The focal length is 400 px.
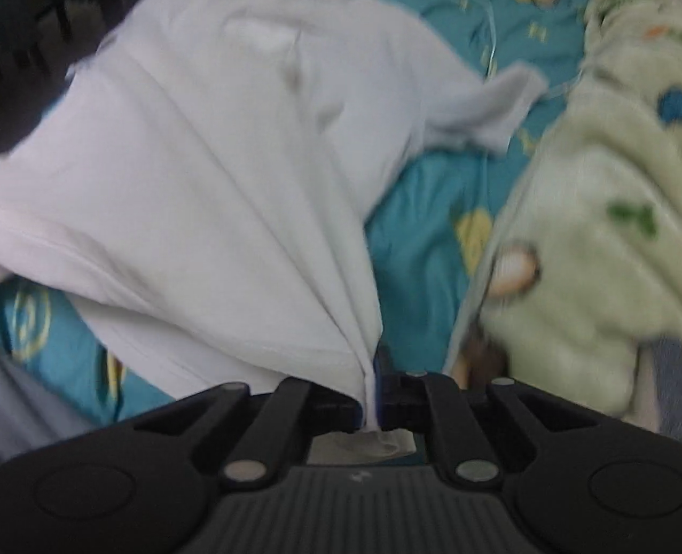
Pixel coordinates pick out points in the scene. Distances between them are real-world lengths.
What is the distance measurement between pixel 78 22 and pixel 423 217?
1.784 meters

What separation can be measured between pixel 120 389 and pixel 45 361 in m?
0.087

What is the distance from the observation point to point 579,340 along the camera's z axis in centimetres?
18.7

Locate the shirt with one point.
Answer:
(206, 188)

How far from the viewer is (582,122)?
27.4 cm

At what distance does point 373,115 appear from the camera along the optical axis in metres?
0.388

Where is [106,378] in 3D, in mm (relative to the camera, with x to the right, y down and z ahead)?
(-193, 84, 277)

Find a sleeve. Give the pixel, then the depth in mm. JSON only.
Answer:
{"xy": [495, 108], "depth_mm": 433}

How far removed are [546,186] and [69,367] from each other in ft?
1.359

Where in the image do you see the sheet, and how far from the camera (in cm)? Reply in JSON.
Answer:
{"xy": [425, 209], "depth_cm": 36.4}

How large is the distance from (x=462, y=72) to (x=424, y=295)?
33.7 centimetres

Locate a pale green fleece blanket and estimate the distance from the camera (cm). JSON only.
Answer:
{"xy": [623, 209], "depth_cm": 22.0}

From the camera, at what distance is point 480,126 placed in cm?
42.6

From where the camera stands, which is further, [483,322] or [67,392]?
[67,392]

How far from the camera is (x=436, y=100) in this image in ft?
1.370

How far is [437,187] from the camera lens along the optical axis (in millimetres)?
372

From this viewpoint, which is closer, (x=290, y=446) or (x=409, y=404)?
(x=290, y=446)

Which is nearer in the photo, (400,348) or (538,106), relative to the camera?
(400,348)

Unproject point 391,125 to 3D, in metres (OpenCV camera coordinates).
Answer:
(0.051, -0.154, 0.381)

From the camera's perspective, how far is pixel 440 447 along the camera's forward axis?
2.51 inches

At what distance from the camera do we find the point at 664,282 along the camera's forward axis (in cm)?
18.9
